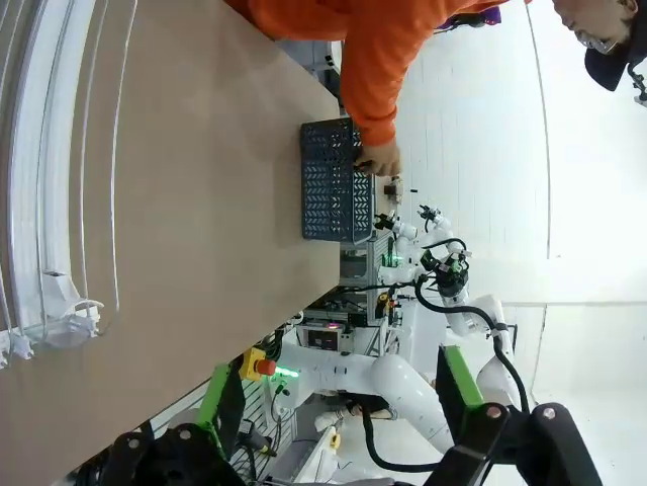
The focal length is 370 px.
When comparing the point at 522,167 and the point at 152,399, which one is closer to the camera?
the point at 152,399

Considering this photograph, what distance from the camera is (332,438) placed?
1243mm

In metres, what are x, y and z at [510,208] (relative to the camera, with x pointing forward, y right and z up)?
(3.860, 2.146, 0.471)

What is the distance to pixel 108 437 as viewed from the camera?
0.323 m

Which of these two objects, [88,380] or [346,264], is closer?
[88,380]

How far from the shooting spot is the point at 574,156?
11.520 ft

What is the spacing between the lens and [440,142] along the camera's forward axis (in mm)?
4059

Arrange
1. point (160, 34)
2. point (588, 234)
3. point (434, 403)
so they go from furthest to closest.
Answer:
point (588, 234), point (434, 403), point (160, 34)

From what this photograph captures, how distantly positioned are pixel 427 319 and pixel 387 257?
2.247ft

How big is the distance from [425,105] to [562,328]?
3.177 meters

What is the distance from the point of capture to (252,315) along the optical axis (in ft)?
2.121

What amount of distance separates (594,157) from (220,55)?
4.506 m

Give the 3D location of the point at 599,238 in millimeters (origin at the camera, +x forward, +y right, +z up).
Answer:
(3477, 3255, 123)

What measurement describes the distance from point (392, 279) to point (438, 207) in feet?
5.552

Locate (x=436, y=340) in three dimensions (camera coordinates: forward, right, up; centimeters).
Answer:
(308.8, 99.3, -81.2)

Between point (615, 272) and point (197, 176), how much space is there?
4.711m

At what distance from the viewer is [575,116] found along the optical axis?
3.450m

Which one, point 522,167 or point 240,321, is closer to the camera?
point 240,321

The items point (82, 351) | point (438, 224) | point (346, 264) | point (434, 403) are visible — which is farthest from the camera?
point (438, 224)

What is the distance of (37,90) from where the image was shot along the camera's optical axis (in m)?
0.229

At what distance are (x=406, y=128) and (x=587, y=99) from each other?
236.1cm

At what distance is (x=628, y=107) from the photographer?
3.127 meters

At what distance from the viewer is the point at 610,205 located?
338.6cm
